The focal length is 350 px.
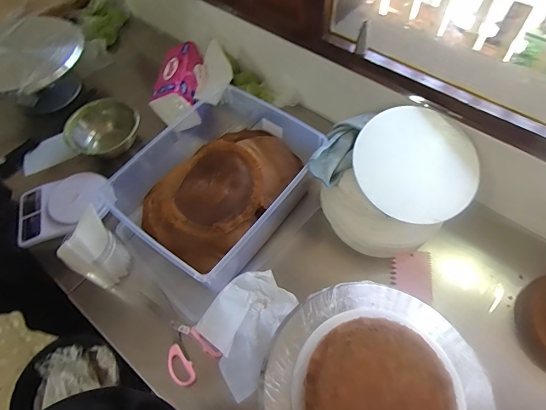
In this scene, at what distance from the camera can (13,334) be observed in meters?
1.37

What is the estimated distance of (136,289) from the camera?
28.80 inches

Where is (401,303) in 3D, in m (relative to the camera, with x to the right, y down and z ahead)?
(0.194, 0.148, 0.532)

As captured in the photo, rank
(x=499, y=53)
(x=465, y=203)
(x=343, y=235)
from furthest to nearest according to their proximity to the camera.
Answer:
(x=499, y=53) → (x=343, y=235) → (x=465, y=203)

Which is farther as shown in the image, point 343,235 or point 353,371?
point 343,235

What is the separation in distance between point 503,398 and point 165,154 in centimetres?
82.4

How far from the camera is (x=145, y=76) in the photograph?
1163 millimetres

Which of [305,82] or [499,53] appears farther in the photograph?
[499,53]

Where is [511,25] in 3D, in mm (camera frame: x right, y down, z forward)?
(964, -725, 1424)

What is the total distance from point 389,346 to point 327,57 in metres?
0.60

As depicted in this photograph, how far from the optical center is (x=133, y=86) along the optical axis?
45.36 inches

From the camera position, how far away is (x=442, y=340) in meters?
0.50

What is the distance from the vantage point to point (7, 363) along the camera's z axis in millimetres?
1357

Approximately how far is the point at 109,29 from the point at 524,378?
4.474 feet

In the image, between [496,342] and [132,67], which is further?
[132,67]

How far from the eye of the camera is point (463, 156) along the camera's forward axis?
613 mm

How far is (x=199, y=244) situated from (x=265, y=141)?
0.865ft

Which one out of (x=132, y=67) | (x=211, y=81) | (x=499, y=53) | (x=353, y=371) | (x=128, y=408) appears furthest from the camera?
(x=499, y=53)

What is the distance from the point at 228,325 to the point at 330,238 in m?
0.31

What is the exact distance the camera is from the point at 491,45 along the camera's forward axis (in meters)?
1.51

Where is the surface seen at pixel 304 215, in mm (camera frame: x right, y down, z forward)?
(65, 22, 740)

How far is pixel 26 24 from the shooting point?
35.64 inches

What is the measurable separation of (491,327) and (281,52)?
0.72 m
